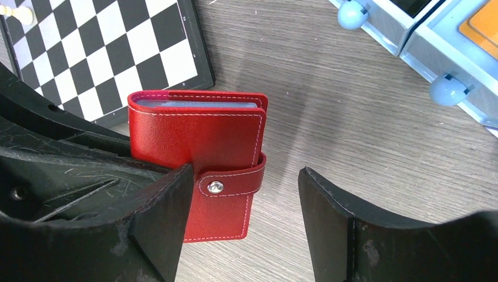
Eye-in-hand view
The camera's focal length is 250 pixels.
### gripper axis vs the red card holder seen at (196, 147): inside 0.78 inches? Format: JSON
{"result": false}

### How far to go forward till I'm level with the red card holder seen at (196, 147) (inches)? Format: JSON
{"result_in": 0.2}

